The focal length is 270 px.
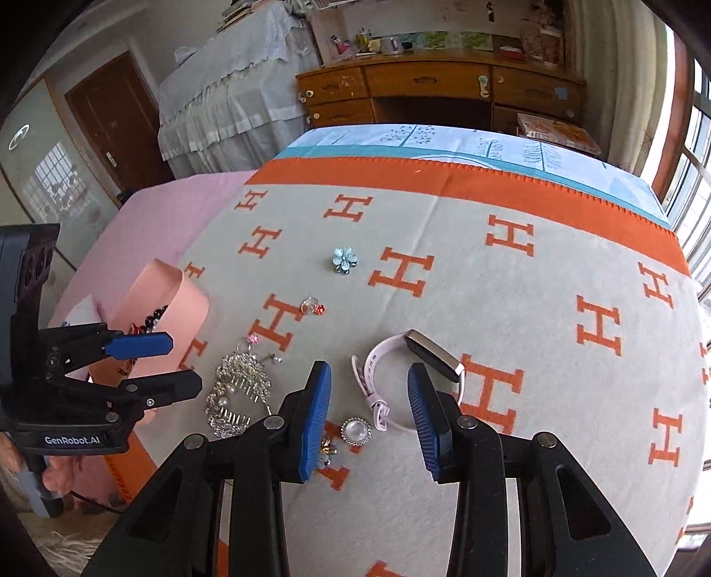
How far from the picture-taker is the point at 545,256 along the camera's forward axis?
20.1cm

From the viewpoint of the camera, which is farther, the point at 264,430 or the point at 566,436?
the point at 566,436

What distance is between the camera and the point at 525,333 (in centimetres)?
17.2

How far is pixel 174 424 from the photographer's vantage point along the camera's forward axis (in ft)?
0.621

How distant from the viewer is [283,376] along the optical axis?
19.5cm

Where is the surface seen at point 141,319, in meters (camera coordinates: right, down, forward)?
(-0.303, 0.019, 0.268)

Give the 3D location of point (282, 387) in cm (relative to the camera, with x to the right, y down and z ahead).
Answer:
(-6.4, 6.2, 19.0)

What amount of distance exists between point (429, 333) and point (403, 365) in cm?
3.0

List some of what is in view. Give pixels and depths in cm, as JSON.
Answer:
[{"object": "blue flower brooch", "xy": [345, 259], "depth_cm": 23.0}, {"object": "round pearl brooch", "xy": [356, 431], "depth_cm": 16.1}, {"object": "pink smartwatch", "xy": [434, 355], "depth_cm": 15.9}, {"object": "wooden desk", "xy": [445, 88], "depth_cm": 74.3}, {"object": "red stone", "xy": [313, 306], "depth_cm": 22.4}]

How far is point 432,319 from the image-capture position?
195mm

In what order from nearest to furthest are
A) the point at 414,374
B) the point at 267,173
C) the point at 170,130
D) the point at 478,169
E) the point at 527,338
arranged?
1. the point at 414,374
2. the point at 527,338
3. the point at 478,169
4. the point at 267,173
5. the point at 170,130

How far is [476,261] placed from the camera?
0.703 feet

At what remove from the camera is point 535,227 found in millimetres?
221

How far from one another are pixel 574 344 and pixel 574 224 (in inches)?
5.55

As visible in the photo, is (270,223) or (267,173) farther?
(267,173)

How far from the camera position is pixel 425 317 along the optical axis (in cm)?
19.7

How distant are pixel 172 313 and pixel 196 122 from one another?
178.5 centimetres

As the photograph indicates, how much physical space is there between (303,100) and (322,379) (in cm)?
137.2
